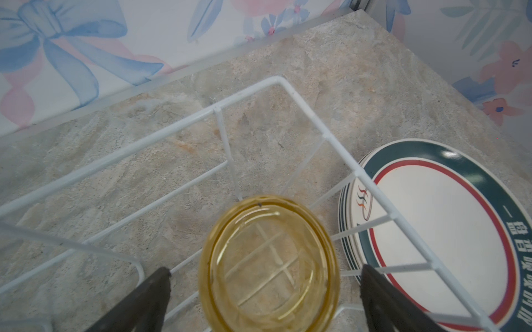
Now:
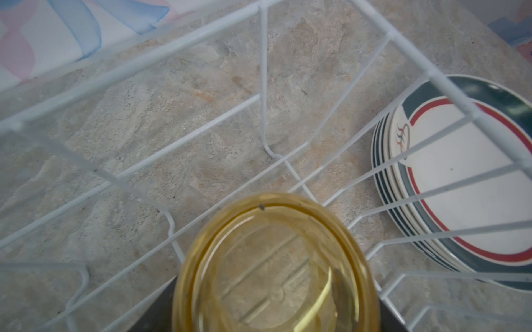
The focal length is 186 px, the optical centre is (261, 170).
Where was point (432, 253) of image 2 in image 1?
hidden
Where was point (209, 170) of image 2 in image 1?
[183, 221]
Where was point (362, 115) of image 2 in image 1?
[334, 168]
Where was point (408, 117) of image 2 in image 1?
[371, 177]
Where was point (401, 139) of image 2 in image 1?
[363, 201]
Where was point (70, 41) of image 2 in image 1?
[70, 93]
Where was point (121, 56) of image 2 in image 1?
[114, 108]
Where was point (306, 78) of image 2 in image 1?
[283, 131]
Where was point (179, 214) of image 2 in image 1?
[150, 266]
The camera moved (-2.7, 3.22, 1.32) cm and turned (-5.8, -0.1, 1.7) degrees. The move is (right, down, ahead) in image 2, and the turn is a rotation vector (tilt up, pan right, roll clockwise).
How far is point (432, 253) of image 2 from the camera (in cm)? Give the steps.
In image 1: hidden, so can't triangulate
Depth by eye ≈ 15.0 cm
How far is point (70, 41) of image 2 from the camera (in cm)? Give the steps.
In image 1: (70, 93)
Lens distortion: small, but non-square pixels can throw off triangulation
Depth by eye ≈ 21.7 cm
